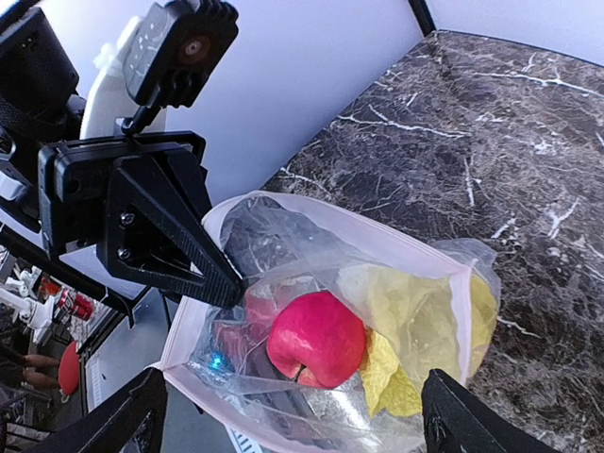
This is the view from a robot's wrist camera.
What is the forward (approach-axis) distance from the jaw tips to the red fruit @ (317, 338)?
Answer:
About 9.9 cm, forward only.
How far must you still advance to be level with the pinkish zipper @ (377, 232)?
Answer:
5.6 cm.
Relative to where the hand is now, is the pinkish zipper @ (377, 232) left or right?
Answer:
Right, as far as I can tell.
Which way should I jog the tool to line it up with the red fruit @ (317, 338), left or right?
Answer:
Hmm, right.
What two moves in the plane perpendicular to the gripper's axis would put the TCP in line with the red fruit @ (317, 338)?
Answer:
To center the red fruit @ (317, 338) on the tool axis, the gripper moves 1.6 cm to the right and 7.5 cm down.
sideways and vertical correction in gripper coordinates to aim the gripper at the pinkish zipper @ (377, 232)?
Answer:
You'd move 3.4 cm to the right and 2.9 cm up.
